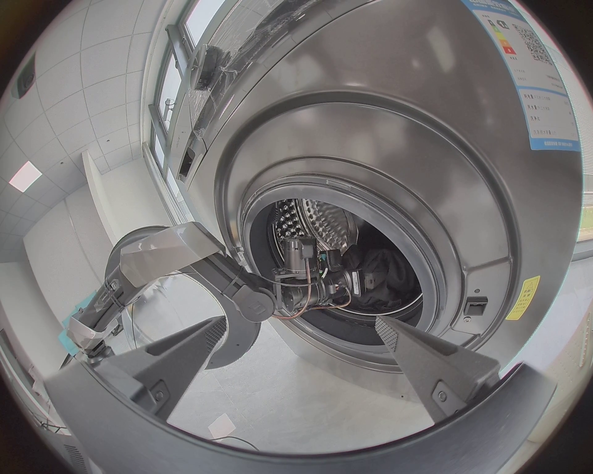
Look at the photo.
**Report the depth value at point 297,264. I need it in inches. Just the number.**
9.6

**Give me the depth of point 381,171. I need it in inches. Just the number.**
4.0

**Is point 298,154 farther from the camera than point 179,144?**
nope

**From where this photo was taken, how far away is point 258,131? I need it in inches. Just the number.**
5.4

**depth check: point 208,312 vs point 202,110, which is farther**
point 208,312

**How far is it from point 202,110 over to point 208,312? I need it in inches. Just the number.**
14.7

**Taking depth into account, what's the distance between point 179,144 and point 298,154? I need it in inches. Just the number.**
10.7

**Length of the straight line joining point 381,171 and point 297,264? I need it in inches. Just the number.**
7.0

